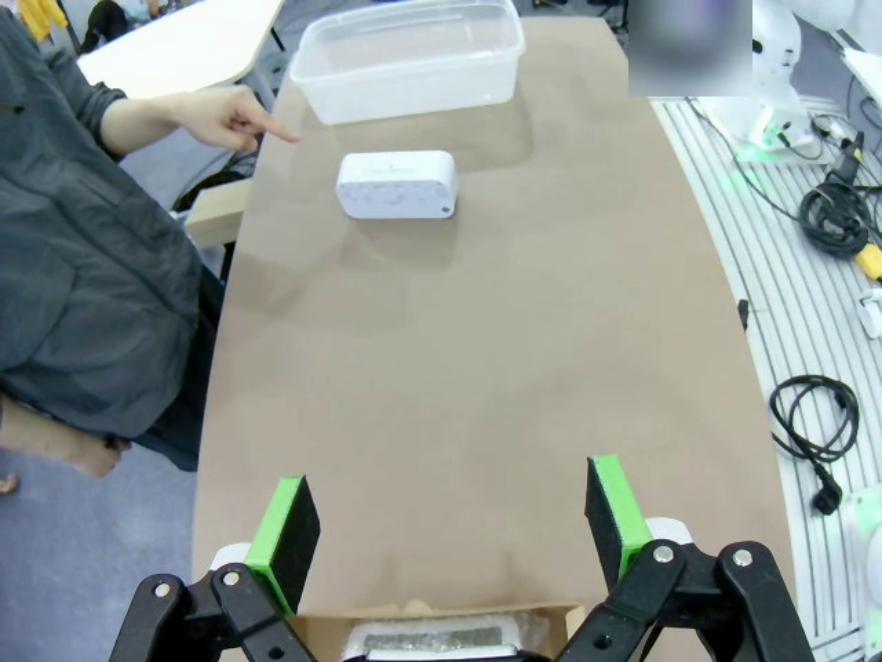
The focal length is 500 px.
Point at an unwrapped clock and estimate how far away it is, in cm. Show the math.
Position in the image: (396, 184)
Edge pixels: (336, 184), (456, 184)
Span in the image = 456 - 336 = 120 px
True span ≈ 13.6 cm
Distance from the camera = focal length * true span / span in the image = 500 * 13.6 / 120 = 56.7 cm
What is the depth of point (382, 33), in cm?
72.3
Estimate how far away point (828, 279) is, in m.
0.640
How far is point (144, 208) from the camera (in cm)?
55.8
